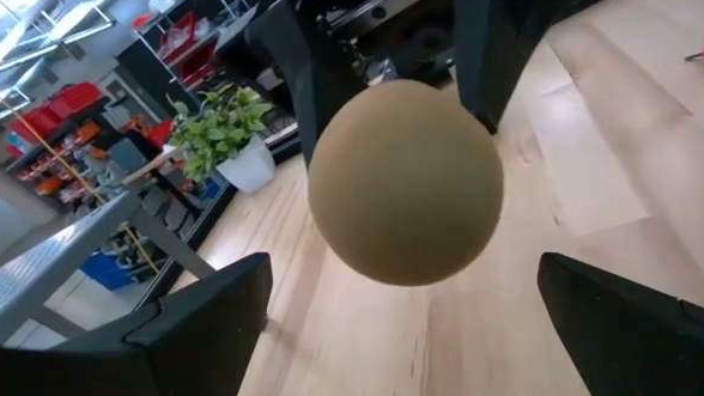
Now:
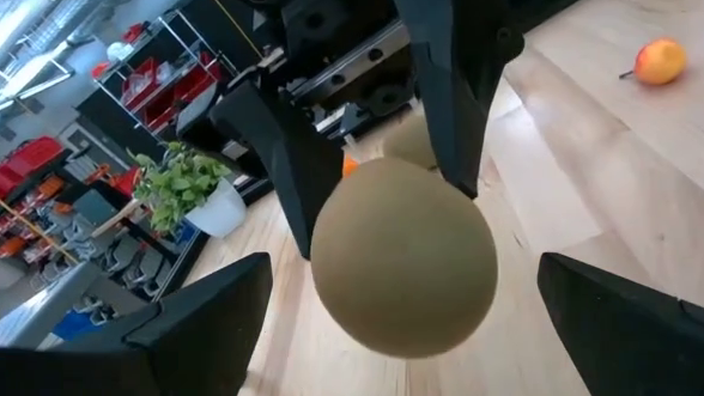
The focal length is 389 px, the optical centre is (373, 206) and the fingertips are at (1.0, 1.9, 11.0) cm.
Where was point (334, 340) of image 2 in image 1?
[357, 296]
